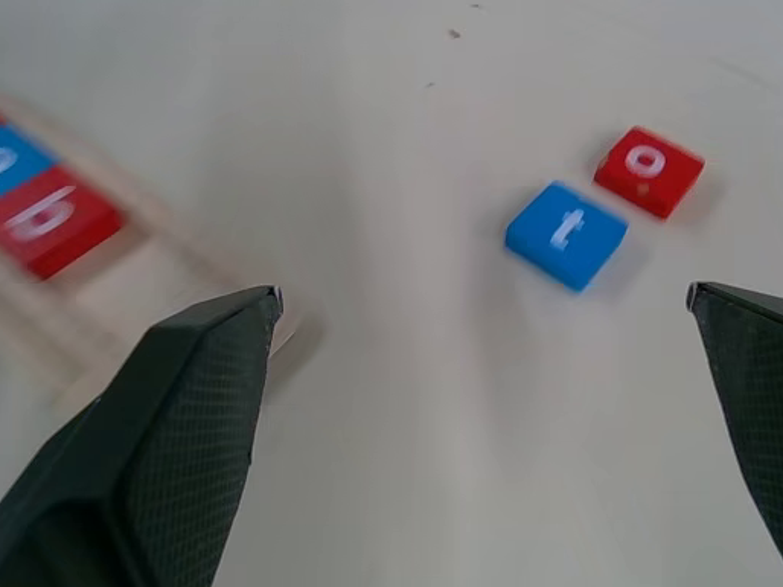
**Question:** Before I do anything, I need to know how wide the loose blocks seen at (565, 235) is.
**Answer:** approx. 3 centimeters

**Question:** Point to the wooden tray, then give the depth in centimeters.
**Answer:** (133, 275), 21 centimeters

